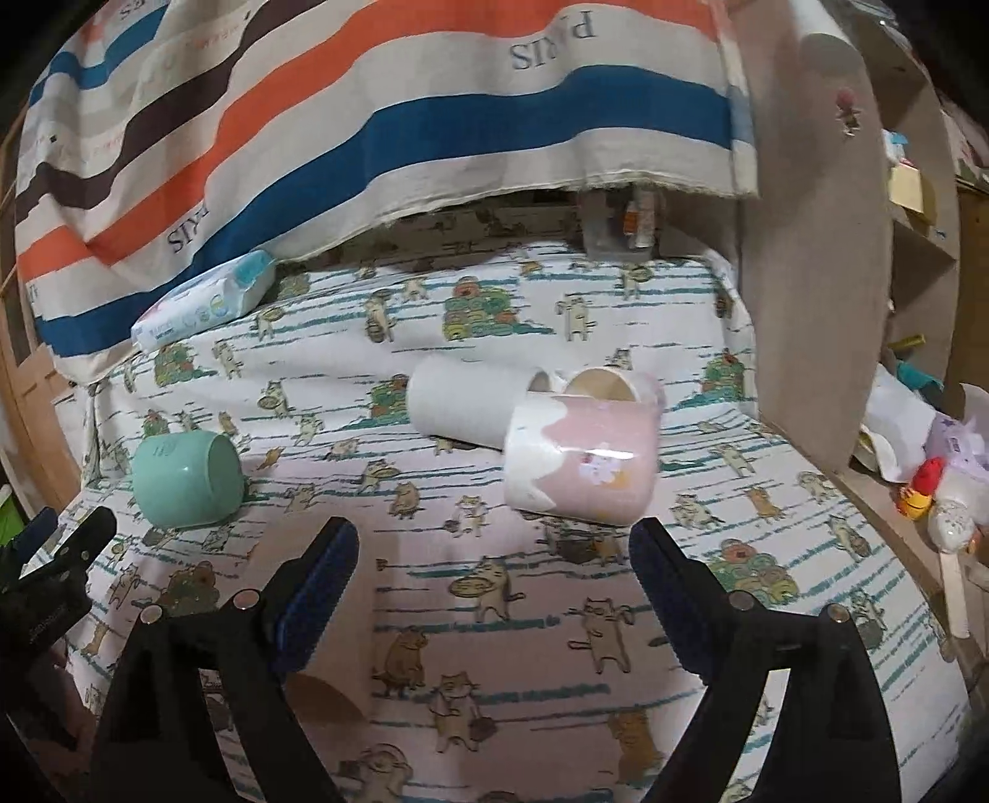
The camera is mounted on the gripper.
Which side of the mint green cup at (186, 478), left or right as the camera sees it, would you poke so that it slides closer to the pink-and-white cup at (578, 456)?
=> Left
If the image were flipped only top to bottom, which side of the pink-and-white cup at (578, 456) would the mint green cup at (186, 478) be on, right or left?
=> Left
